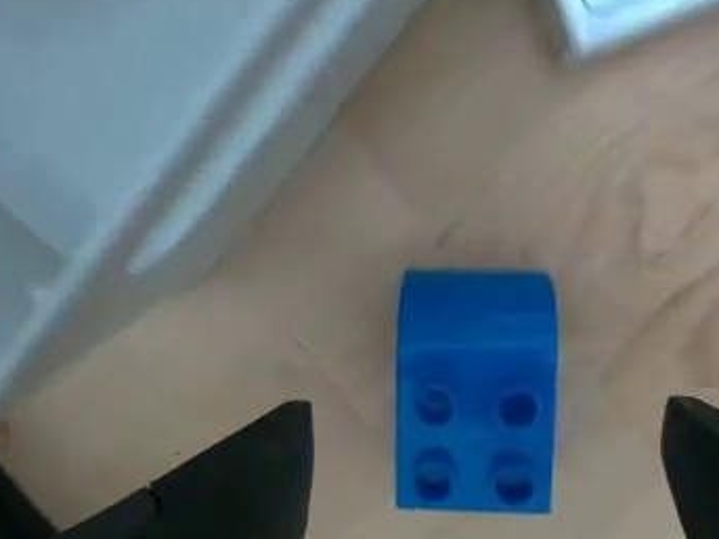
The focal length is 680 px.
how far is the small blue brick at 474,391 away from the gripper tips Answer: 2.3 centimeters
